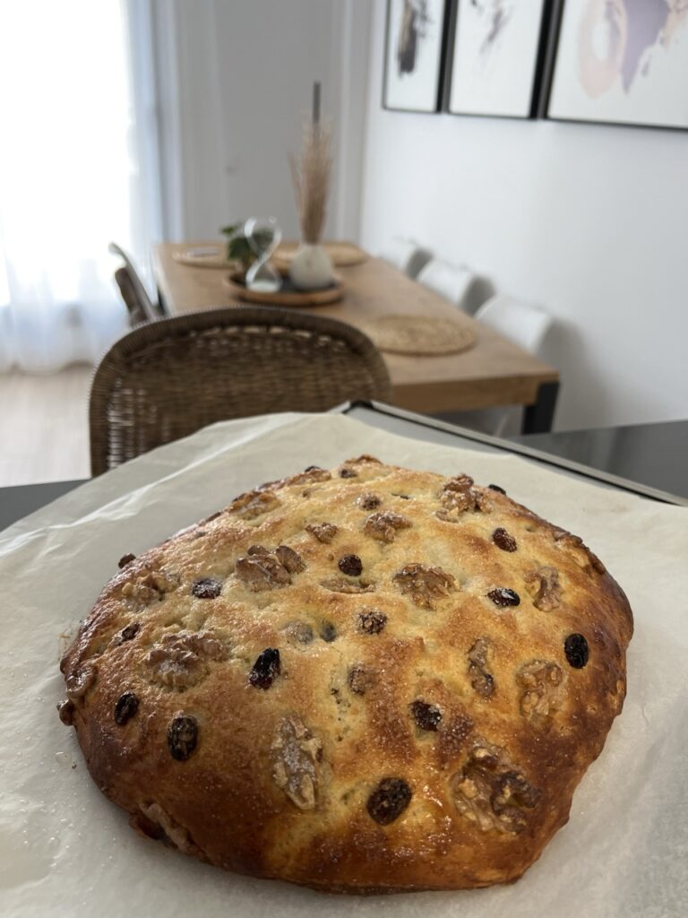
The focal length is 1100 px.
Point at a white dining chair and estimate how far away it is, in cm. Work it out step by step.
Position in the image: (519, 333)
Endpoints: (487, 431), (520, 301)
Apparent span = sqrt((520 - 487)^2 + (431 - 301)^2) = 134 px
Physical span ≈ 43.2 cm
Depth = focal length * physical span / apparent span = 1100 * 43.2 / 134 = 354.6 cm
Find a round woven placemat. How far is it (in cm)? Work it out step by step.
Position in the image: (419, 334)
Endpoints: (361, 331), (475, 338)
Apparent span = sqrt((475 - 361)^2 + (338 - 331)^2) = 114 px
Physical span ≈ 33.7 cm
Depth = focal length * physical span / apparent span = 1100 * 33.7 / 114 = 325.2 cm
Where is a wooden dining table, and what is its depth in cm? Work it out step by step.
Position in the image: (406, 372)
Endpoints: (152, 254), (557, 394)
Apparent span = sqrt((557 - 152)^2 + (394 - 254)^2) = 429 px
Physical span ≈ 121.7 cm
Depth = focal length * physical span / apparent span = 1100 * 121.7 / 429 = 312.1 cm
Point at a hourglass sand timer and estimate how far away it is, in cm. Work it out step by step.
Position in the image: (263, 252)
Endpoints: (262, 218), (263, 292)
Apparent span = sqrt((263 - 262)^2 + (292 - 218)^2) = 74 px
Physical span ≈ 25.0 cm
Depth = focal length * physical span / apparent span = 1100 * 25.0 / 74 = 371.6 cm
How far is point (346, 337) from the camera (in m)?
2.424
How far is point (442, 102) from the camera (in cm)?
422.5
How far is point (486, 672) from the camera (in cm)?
167.4
